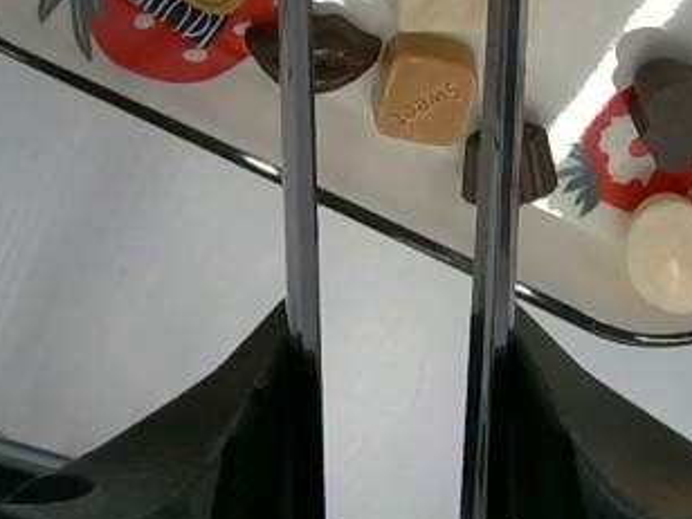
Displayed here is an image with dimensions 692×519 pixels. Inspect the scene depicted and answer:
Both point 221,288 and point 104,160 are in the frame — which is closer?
point 104,160

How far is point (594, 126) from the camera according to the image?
0.766 feet

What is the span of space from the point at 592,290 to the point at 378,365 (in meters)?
0.077

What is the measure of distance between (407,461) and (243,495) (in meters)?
0.255

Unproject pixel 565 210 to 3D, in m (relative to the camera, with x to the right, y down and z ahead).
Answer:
(0.063, -0.014, 0.251)

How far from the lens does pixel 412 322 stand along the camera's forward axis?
284 millimetres

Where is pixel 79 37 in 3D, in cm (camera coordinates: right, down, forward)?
(-6.3, -5.3, 21.1)

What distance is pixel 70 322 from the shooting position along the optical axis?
0.937 feet

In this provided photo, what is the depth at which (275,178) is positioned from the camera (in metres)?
0.241

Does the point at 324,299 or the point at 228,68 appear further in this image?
the point at 324,299

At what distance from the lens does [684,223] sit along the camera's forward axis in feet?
0.775

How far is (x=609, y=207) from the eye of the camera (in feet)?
0.821

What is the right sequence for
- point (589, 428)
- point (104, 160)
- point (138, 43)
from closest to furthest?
point (589, 428) < point (138, 43) < point (104, 160)

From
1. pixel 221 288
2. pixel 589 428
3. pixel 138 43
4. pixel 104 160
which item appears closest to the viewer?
pixel 589 428

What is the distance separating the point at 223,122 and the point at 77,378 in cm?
12.0

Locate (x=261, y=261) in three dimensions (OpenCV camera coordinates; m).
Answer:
(-0.025, 0.000, 0.269)

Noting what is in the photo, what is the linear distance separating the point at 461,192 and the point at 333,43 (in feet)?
0.183

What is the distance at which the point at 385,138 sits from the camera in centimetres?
23.2

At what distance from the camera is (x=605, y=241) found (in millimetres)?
255

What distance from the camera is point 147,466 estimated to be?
8.2 cm

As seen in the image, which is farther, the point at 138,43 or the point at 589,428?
the point at 138,43

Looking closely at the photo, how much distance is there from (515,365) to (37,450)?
256mm

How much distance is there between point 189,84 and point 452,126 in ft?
0.219
